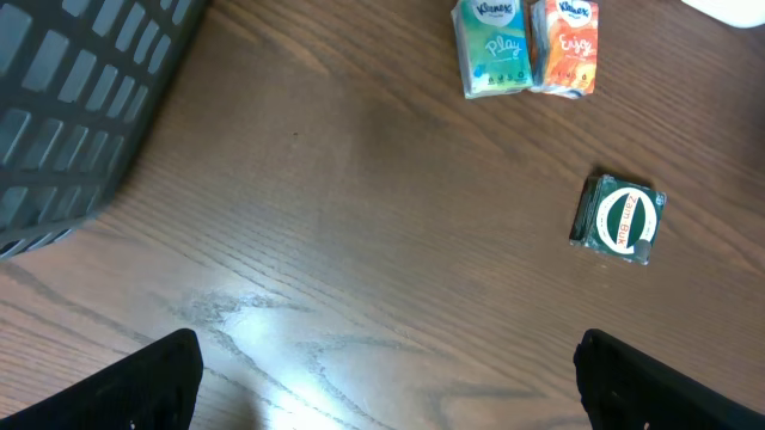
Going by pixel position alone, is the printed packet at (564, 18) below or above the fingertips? above
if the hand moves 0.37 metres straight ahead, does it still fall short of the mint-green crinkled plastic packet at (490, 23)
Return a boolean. false
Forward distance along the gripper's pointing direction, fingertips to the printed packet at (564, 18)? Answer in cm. 26.9 centimetres
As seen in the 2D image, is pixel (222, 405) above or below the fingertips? below
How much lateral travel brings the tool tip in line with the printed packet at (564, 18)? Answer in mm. 140 millimetres to the right
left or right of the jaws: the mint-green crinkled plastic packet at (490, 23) right
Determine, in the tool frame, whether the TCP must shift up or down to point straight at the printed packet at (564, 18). up
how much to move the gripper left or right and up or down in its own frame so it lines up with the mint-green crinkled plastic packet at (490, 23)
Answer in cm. 8.1 centimetres to the right and 7.5 centimetres up
